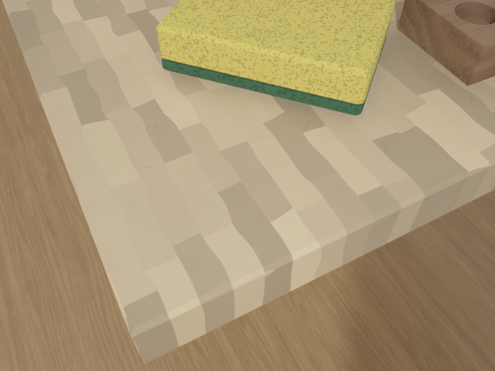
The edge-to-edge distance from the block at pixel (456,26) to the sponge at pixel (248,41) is 1.4 centimeters.
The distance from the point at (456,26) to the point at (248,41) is 10.4 centimeters.
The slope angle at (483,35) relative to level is 0°.
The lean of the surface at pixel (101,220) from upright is 90°.
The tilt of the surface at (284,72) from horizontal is 90°.
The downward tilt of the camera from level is 51°.
